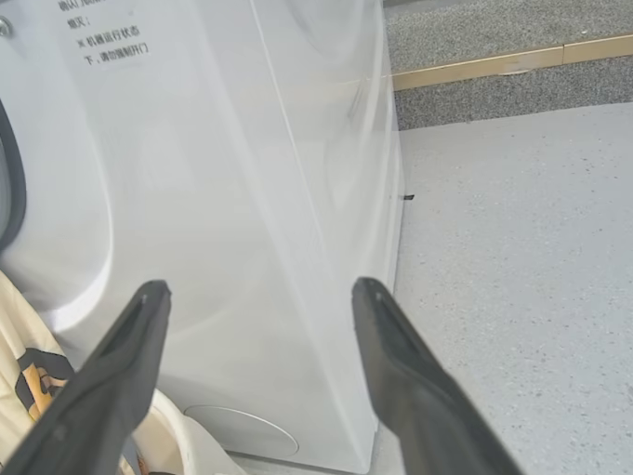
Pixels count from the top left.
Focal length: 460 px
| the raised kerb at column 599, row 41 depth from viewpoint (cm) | 74.6 |
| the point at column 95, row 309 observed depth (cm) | 31.0 |
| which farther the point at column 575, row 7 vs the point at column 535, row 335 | point at column 575, row 7 |
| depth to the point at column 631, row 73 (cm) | 77.2 |
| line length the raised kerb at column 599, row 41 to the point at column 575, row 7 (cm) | 12.4 |
